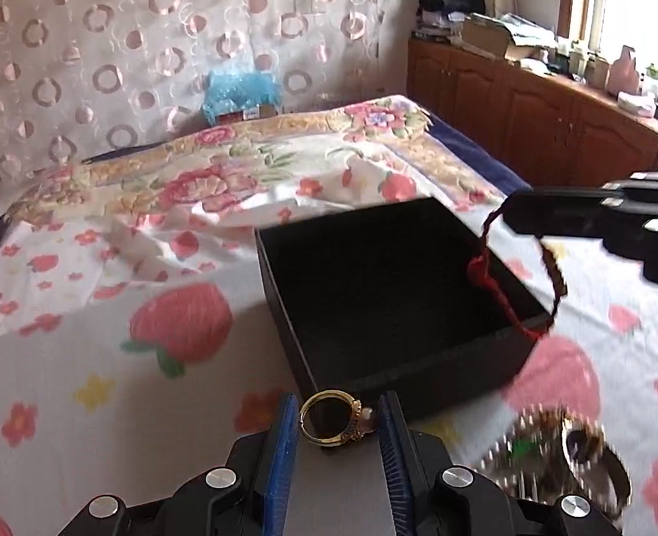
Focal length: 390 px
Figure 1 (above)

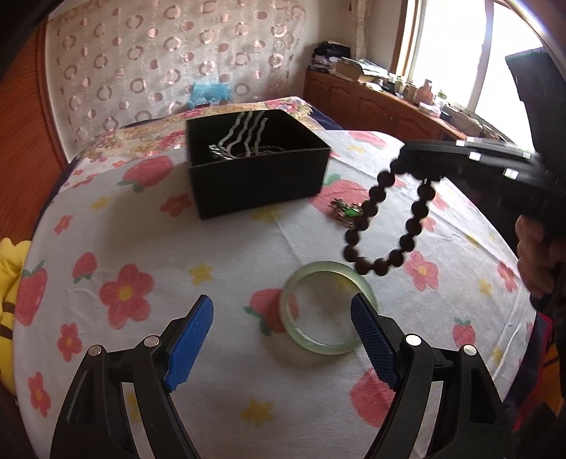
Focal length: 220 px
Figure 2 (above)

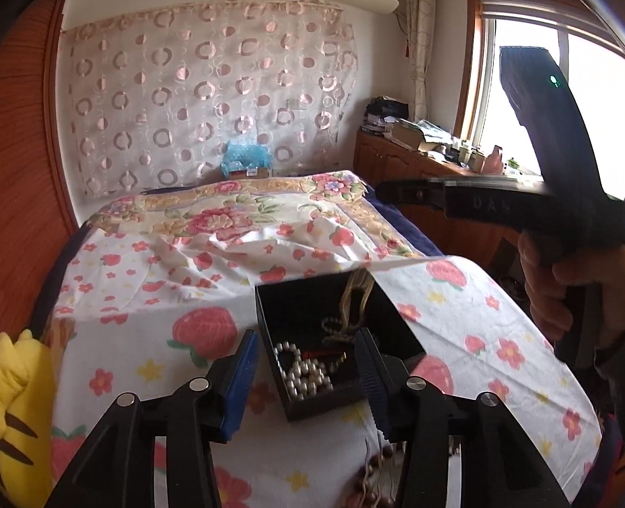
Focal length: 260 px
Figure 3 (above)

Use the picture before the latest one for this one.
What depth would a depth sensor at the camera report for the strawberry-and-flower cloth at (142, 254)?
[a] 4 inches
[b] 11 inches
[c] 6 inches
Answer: c
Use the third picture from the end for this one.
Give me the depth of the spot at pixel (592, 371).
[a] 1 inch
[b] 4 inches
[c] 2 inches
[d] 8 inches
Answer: d
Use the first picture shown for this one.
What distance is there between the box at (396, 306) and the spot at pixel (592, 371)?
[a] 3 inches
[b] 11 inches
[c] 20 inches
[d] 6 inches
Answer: d
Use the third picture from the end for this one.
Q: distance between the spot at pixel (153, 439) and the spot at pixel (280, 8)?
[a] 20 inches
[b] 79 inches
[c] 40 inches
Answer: b
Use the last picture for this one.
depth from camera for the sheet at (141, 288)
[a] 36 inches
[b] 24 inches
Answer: b
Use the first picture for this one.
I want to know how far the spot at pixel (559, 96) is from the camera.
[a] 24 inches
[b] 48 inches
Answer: b
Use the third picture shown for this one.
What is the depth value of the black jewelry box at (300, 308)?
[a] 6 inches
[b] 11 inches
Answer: b
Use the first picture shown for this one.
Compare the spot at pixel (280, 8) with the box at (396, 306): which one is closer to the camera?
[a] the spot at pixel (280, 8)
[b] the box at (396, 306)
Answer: b
